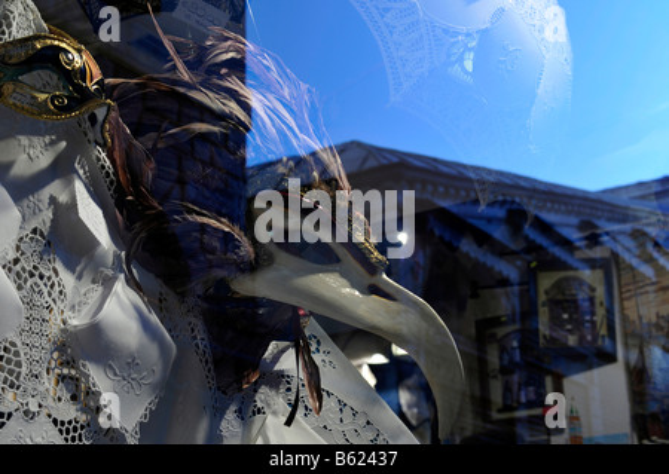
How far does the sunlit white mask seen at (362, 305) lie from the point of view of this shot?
The sunlit white mask seen at (362, 305) lies at roughly 88.2 centimetres from the camera.
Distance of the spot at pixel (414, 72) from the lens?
The distance between the lens and the spot at pixel (414, 72) is 96.5 centimetres.
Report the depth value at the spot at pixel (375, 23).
Relative to the camera, the spot at pixel (375, 23) sits at a depth of 94.3 centimetres.
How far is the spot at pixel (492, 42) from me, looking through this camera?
The depth of the spot at pixel (492, 42) is 95.1 centimetres.
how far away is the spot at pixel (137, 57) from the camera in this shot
Relative to the camera, the spot at pixel (137, 57) sits at a depth of 90.8 centimetres.
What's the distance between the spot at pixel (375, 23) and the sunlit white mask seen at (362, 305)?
The spot at pixel (375, 23) and the sunlit white mask seen at (362, 305) sit about 29.0 centimetres from each other.
